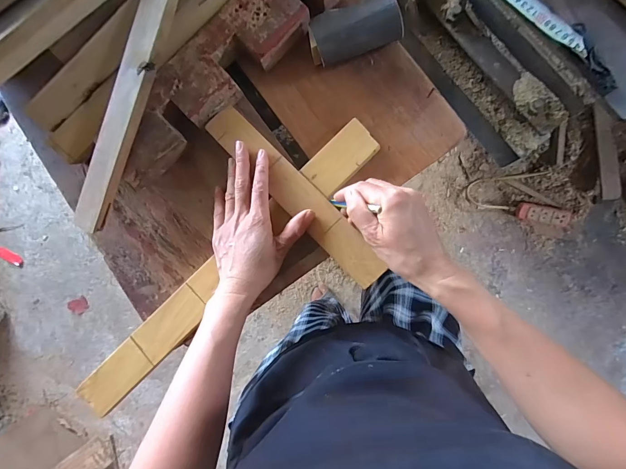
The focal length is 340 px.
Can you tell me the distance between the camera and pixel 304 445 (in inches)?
7.94

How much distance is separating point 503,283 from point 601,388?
1.019m

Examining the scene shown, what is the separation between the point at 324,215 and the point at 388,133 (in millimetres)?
132

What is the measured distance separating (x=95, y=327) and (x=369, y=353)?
1373mm

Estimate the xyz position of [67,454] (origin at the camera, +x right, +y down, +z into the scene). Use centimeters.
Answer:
(-89.0, 79.6, 122.3)

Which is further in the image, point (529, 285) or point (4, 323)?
point (4, 323)

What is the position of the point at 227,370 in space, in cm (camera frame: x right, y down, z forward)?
(-8.5, 13.5, 34.0)

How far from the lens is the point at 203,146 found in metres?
0.435

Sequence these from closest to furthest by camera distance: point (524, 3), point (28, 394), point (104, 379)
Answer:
1. point (104, 379)
2. point (524, 3)
3. point (28, 394)

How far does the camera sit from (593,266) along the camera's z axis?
116.3cm

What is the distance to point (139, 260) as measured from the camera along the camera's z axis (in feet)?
1.469

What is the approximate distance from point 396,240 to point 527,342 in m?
0.139

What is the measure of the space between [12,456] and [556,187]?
2.051m

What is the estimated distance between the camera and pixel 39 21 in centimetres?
38.4

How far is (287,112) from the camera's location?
17.18 inches

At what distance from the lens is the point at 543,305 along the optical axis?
1160 millimetres

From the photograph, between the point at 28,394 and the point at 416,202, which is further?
the point at 28,394

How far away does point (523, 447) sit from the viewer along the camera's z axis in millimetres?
171

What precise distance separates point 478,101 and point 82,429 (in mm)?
1678

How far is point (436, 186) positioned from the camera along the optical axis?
47.83 inches

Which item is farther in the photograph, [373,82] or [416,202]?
[373,82]

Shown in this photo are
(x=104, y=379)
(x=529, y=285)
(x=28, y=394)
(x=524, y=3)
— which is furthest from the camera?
(x=28, y=394)

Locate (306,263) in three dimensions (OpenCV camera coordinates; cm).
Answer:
(-0.9, 3.7, 43.0)
